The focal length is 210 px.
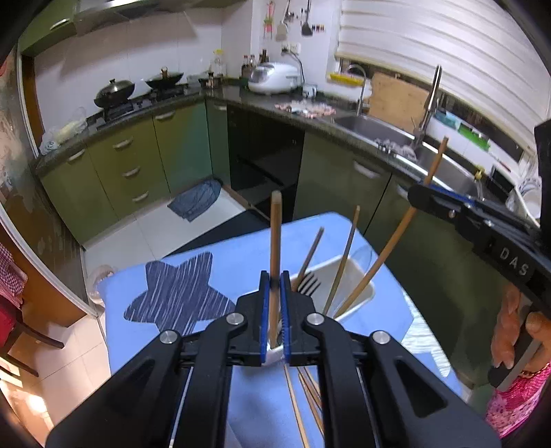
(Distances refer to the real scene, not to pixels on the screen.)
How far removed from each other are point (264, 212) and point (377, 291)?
3.643 feet

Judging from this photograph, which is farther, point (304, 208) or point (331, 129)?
point (304, 208)

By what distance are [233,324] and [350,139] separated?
79.0 cm

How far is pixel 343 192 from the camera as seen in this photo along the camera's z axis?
0.849 metres

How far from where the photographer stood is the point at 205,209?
5.170 feet

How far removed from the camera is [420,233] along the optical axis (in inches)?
25.45

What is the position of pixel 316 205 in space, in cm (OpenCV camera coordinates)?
(20.8, -10.0, 101.5)

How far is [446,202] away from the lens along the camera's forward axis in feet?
0.347

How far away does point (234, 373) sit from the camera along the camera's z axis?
266 millimetres

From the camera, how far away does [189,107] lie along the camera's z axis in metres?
1.204

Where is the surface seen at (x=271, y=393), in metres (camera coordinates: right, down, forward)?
(-0.004, 0.251, 0.247)

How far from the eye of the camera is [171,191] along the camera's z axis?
1.545 meters

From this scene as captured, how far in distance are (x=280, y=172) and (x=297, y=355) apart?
108.1 cm

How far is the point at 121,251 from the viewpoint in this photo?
1.223 metres

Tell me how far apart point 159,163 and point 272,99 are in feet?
2.931

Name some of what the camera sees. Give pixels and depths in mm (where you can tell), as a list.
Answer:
- white utensil holder (327, 278): 244 mm
- fork (308, 284): 227 mm
- wooden chopstick (274, 241)
- blue tablecloth (220, 255): 421 mm

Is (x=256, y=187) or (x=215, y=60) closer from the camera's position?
(x=256, y=187)
